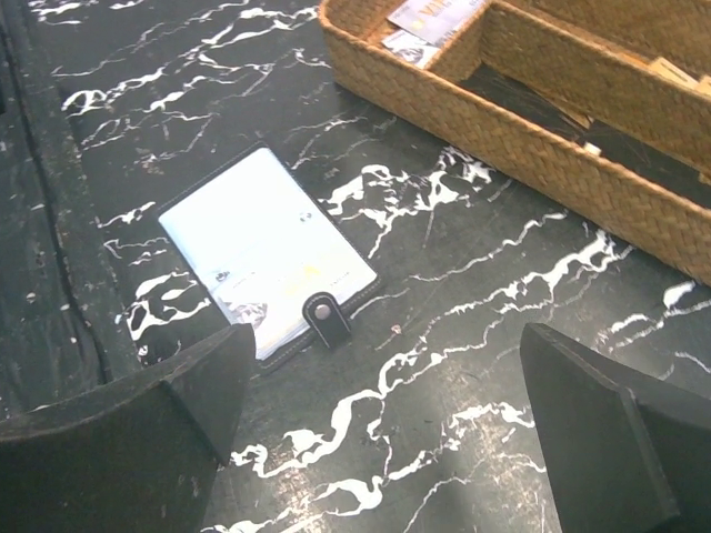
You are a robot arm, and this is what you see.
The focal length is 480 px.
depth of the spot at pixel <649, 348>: 11in
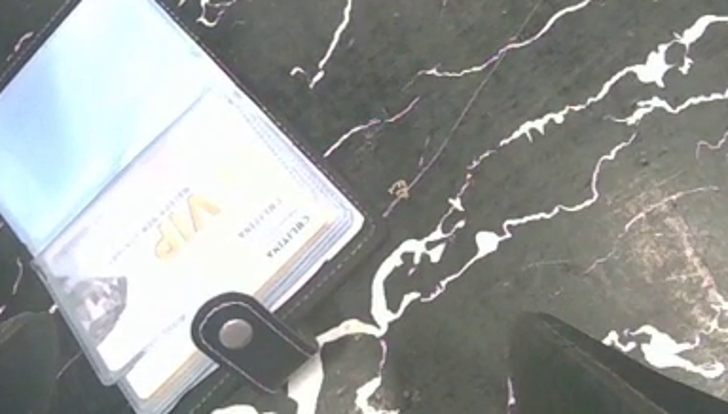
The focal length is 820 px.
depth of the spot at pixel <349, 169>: 11in
